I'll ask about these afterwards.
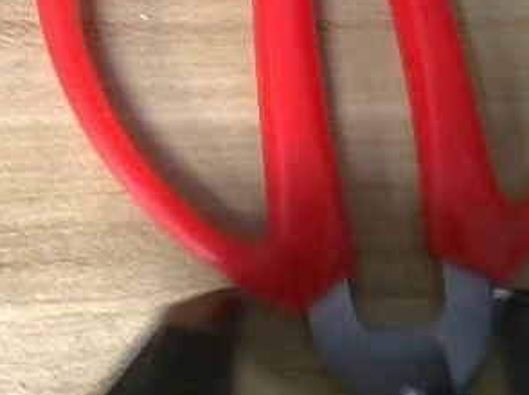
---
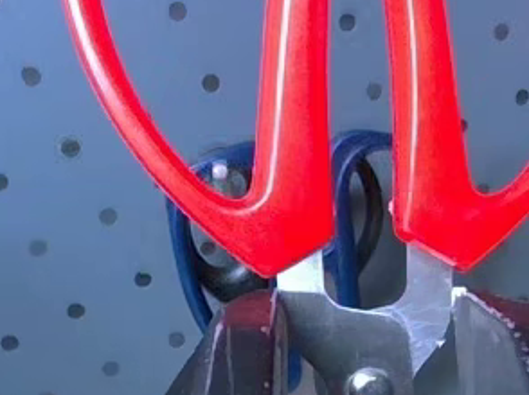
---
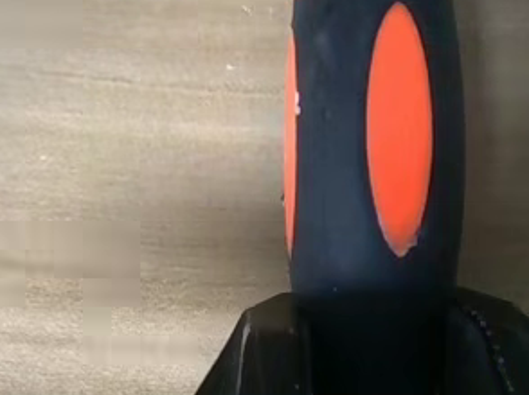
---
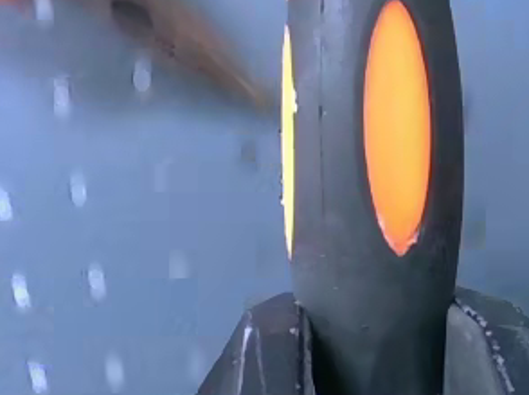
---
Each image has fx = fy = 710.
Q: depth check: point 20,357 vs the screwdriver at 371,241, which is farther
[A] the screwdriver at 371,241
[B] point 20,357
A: B
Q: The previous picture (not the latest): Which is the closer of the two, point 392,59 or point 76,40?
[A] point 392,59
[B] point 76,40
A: A
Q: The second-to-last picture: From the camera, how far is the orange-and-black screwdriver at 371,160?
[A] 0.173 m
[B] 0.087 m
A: B
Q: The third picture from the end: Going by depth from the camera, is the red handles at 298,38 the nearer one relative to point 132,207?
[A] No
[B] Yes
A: B
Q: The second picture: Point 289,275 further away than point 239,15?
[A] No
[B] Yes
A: A
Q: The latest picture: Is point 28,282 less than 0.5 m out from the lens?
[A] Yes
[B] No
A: A
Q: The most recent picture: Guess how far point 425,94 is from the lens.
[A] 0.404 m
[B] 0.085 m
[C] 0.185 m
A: B
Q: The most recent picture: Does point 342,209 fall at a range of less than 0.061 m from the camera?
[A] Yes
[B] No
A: B
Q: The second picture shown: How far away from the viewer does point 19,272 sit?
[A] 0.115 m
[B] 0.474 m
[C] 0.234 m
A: C
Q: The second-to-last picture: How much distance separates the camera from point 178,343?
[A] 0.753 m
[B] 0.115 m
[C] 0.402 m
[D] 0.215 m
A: B
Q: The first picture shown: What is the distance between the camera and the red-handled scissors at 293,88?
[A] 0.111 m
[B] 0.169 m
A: A
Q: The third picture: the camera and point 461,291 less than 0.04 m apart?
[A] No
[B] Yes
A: A
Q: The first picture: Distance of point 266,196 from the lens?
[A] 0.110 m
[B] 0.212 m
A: A
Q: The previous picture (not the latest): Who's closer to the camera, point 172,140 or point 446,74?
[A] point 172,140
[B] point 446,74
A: B
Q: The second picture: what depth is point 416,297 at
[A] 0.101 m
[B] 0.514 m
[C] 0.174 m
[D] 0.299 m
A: A
